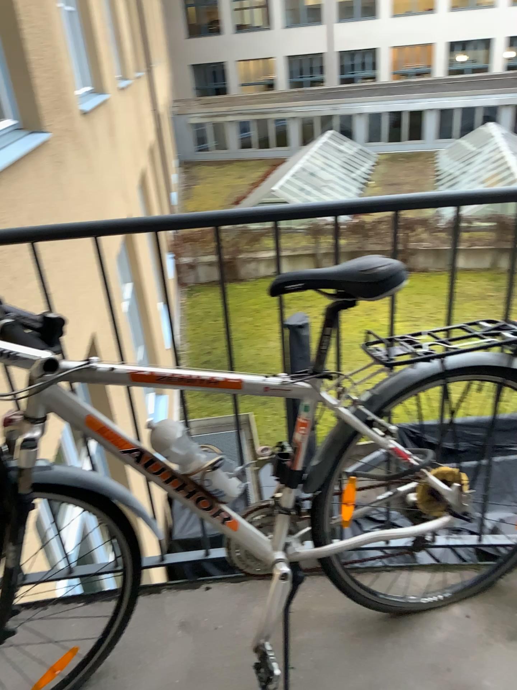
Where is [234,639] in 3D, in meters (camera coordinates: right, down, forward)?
(-0.06, 0.75, 1.43)

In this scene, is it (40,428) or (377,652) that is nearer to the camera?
(40,428)

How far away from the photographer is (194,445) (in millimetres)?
1167

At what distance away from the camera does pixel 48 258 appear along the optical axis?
277 centimetres

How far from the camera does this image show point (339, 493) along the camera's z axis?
4.32ft

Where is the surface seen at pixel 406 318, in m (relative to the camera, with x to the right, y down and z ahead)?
(0.36, -0.05, 1.36)

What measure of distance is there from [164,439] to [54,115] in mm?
2898

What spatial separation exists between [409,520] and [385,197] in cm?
77

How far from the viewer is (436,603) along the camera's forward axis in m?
1.45

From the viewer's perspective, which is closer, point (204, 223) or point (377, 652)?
point (204, 223)

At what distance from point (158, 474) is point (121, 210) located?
3.95m

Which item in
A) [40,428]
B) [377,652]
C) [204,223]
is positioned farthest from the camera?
[377,652]

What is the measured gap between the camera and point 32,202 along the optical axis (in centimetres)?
275

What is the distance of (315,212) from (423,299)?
0.41 m

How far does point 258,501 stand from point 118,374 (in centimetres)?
43

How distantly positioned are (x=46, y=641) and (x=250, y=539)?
2.11ft

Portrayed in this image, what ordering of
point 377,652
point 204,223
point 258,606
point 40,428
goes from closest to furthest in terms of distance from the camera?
1. point 40,428
2. point 204,223
3. point 377,652
4. point 258,606

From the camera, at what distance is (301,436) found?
4.07 feet

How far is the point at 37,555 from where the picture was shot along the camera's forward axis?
1.18 m

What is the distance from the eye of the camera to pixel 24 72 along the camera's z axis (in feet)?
10.6

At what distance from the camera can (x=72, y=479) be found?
1.14 meters

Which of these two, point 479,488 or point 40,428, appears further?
point 479,488

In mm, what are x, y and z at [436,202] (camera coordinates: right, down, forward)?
(385, -291, 1231)
